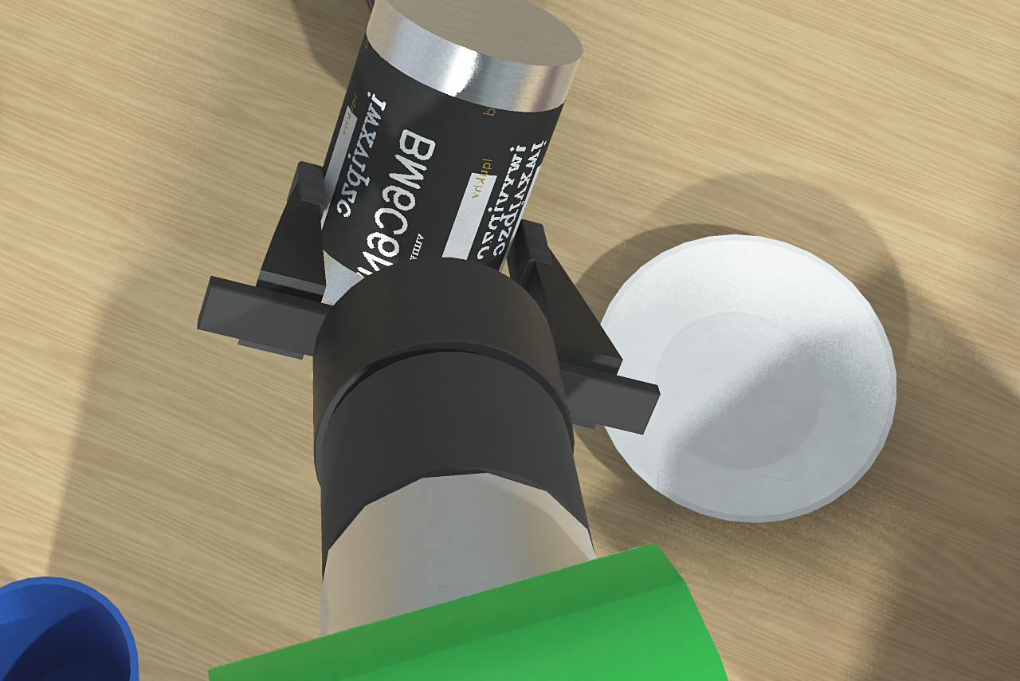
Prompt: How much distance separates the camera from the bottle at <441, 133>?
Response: approximately 55.8 cm

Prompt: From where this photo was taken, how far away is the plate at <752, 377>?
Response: approximately 90.2 cm

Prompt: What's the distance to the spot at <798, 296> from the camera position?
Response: approximately 90.9 cm

